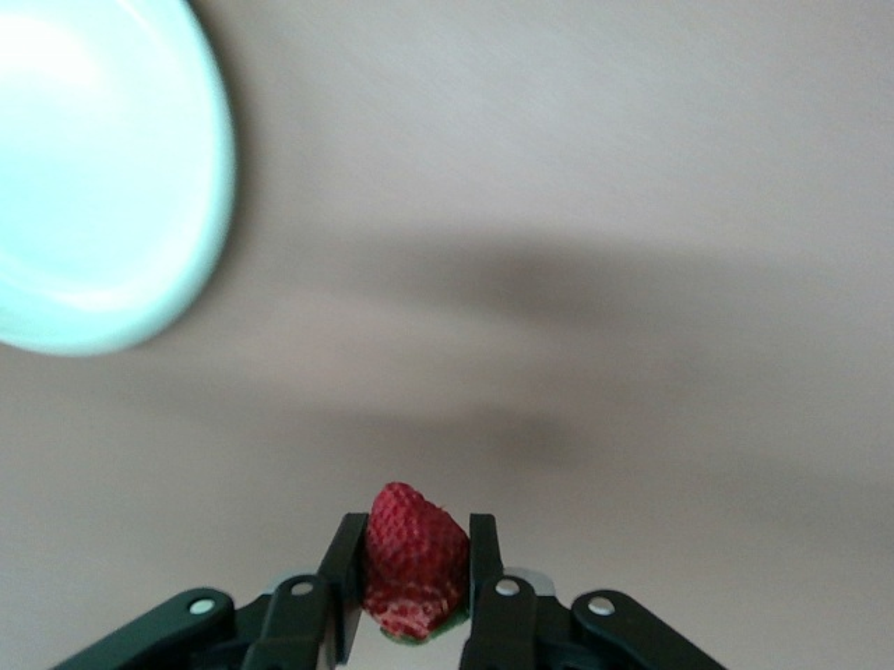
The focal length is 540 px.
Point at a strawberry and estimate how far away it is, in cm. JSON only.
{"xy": [416, 547], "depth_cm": 13.3}
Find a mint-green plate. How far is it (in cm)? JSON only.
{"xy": [119, 152], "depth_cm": 24.2}
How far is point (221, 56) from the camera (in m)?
0.231
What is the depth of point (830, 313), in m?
0.231
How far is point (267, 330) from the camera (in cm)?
26.7
